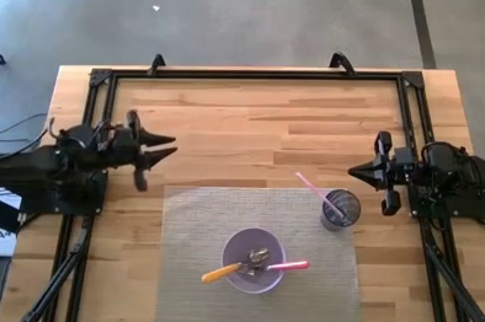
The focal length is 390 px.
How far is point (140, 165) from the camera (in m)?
0.844
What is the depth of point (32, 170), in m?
0.824
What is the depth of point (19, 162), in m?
0.808
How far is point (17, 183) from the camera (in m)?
0.872
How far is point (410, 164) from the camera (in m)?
0.804
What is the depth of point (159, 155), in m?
0.865
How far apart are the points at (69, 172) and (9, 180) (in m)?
0.156
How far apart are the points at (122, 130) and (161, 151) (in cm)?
10.3
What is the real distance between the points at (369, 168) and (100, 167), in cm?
59.8
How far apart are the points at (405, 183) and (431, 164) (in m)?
0.078
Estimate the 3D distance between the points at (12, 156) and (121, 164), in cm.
21.5
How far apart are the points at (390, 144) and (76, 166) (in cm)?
73.2
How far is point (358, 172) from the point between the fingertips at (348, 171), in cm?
2.3
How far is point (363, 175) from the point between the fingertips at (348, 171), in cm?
3.4
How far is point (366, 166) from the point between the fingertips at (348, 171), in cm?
3.9
